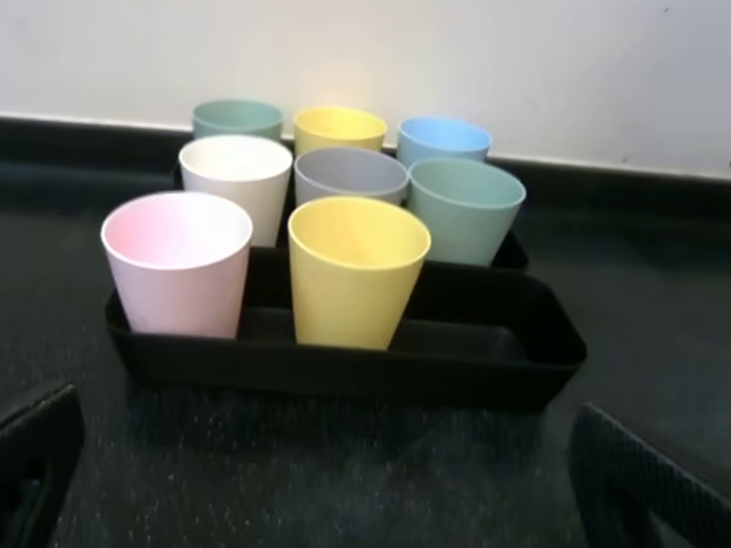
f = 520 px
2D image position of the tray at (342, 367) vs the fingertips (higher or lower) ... higher
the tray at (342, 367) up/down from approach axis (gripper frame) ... 9.9 cm down
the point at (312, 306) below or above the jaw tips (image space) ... above
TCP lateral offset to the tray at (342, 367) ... 1.3 cm right
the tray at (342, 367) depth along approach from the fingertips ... 15.4 cm
